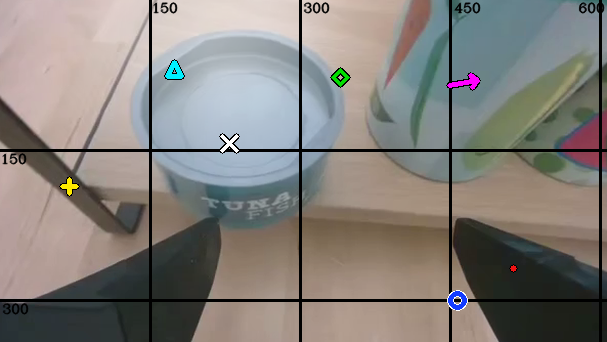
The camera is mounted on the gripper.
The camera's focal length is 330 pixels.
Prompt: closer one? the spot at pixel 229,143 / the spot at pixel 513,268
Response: spot at pixel 513,268

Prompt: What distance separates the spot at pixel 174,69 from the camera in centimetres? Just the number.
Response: 11.4

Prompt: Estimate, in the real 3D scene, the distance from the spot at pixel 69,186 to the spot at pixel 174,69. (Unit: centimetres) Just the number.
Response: 5.5

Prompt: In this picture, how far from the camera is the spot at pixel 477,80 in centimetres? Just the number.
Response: 9.5

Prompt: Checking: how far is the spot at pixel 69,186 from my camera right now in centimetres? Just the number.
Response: 11.6

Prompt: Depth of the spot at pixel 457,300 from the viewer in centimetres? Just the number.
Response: 15.5

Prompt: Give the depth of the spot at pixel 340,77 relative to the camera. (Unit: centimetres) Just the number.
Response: 16.7

